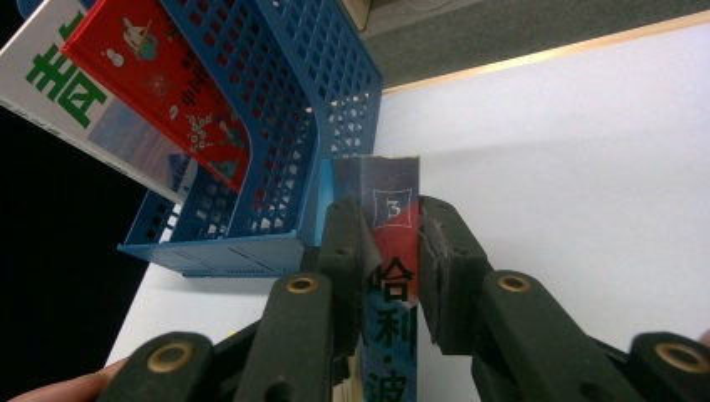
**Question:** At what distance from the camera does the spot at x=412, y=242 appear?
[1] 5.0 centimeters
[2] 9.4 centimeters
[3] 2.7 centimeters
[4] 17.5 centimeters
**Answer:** 2

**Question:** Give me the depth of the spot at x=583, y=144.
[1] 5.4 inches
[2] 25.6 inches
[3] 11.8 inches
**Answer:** 3

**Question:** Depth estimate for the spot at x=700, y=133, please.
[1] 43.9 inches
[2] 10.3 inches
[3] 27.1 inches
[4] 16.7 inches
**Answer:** 2

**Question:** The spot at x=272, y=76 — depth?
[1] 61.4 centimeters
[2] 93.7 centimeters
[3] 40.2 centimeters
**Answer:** 3

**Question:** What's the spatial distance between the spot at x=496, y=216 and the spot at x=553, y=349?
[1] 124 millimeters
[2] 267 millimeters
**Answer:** 2

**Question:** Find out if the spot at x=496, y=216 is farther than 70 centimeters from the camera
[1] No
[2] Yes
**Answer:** 1

